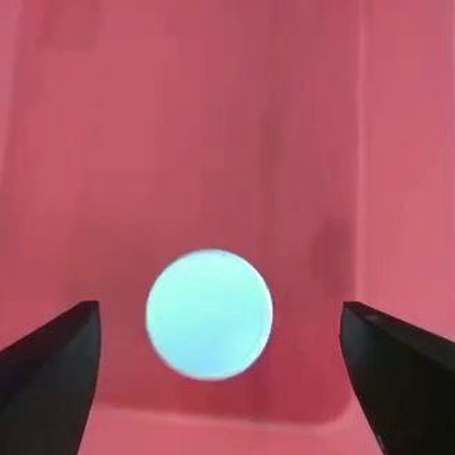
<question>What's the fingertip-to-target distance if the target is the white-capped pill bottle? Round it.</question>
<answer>2 cm.</answer>
